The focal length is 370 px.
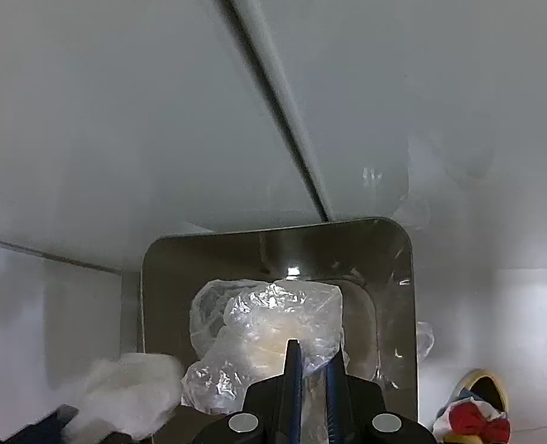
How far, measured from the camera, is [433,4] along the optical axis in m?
0.055

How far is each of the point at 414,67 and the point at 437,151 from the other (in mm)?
48

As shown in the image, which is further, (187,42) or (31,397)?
(31,397)

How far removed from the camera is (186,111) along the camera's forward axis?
0.102 m

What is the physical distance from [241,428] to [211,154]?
0.310 feet

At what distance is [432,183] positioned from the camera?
0.145 metres

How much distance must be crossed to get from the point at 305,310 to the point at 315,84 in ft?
0.255

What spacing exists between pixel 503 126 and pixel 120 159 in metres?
0.135

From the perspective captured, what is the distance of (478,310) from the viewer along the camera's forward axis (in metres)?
0.464

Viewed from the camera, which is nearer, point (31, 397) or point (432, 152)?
point (432, 152)

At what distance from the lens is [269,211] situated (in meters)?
0.201

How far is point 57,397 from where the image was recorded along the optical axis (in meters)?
0.401

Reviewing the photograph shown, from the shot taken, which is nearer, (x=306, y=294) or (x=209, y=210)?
(x=306, y=294)

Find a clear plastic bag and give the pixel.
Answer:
(262, 319)

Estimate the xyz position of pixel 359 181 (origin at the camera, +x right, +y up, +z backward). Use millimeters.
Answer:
(36, 18, -152)

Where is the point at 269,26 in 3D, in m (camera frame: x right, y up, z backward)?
(-0.002, 0.040, -0.067)

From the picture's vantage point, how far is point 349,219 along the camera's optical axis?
8.44 inches

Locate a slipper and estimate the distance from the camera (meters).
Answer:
(476, 407), 0.409 meters

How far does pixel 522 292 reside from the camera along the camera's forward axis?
1.479ft
